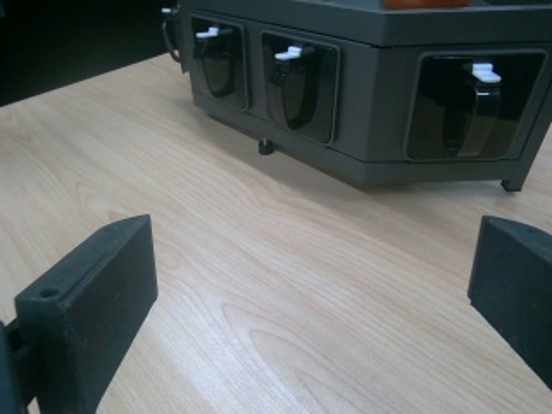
**Question:** closer to camera: point (69, 333) or point (514, 183)?
**Answer:** Point (69, 333)

**Question:** What's the additional depth of point (338, 221) compared with point (219, 321)? No need to be exact.
**Answer:** Around 7 centimeters

**Question:** checking depth order, point (240, 366) or point (545, 200) nearer the camera?
**Answer:** Point (240, 366)

**Question:** Find the depth of point (409, 49). No need to be exact.
**Answer:** Around 26 centimeters

**Question:** What distance is there between point (219, 321) and point (69, 333)? No need to be exact.
**Answer:** Around 20 centimeters

**Question:** how far point (240, 366) from point (545, 200)
No need to be exact.
**Answer:** Around 30 centimeters

